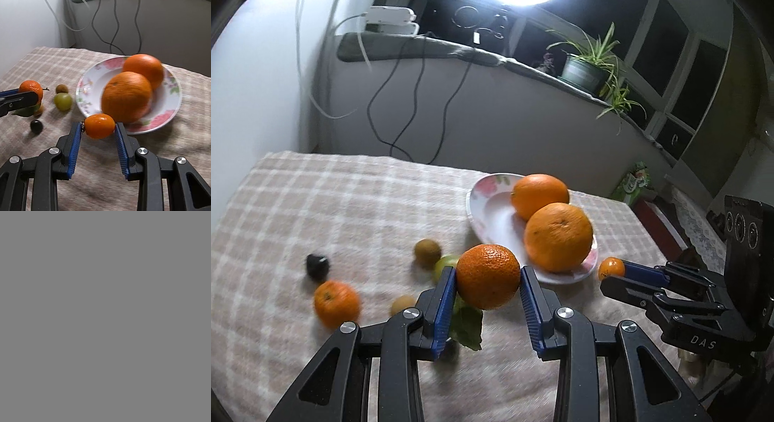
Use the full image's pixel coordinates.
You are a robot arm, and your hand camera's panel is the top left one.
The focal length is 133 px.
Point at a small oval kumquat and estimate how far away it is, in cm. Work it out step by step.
Pixel: (99, 125)
Opposite edges: (99, 113), (100, 138)
Size in pixels = √((100 − 99)² + (138 − 113)²) = 25 px
Real size ≈ 2.3 cm
Depth = focal length × real size ÷ size in pixels = 133 × 2.3 ÷ 25 = 12.2 cm
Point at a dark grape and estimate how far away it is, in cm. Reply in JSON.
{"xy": [36, 126], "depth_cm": 20.4}
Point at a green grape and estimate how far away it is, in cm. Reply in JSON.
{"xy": [63, 101], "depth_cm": 22.9}
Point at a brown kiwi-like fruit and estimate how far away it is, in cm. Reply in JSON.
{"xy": [61, 88], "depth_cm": 25.6}
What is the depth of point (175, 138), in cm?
16.5
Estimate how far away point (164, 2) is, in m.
0.375
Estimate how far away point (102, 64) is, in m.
0.270
